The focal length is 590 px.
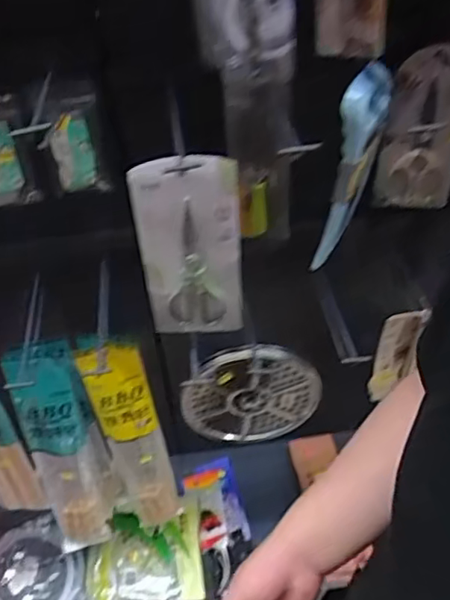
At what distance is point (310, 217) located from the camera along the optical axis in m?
1.031

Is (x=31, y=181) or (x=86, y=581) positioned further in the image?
(x=86, y=581)

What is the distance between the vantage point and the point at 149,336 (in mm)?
1327

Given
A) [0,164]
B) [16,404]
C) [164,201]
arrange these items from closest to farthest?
[164,201]
[0,164]
[16,404]

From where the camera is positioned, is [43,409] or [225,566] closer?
[43,409]

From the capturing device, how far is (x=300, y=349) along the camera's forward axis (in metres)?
1.425

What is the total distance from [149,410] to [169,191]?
17.14 inches

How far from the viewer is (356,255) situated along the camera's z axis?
1.192 metres

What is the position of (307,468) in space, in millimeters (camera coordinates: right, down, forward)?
(205, 421, 1498)

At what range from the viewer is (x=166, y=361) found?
139.7cm

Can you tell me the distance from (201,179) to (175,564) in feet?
3.192

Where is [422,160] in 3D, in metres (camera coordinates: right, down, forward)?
(0.320, -0.227, 0.998)

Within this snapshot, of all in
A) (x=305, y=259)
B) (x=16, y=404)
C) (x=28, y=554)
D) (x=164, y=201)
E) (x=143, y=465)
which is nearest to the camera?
(x=164, y=201)

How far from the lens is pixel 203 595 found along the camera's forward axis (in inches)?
49.84

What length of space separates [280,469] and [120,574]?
0.463m

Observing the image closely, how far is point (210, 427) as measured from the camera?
0.999 meters

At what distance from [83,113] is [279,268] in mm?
583

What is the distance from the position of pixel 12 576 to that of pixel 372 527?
3.509 feet

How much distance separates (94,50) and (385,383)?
0.743 meters

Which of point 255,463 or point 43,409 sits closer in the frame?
point 43,409

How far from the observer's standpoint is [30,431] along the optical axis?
3.091 ft

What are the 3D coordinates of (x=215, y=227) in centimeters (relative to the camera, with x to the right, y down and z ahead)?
(-1.2, -8.9, 72.4)

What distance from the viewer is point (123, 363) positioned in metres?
0.901
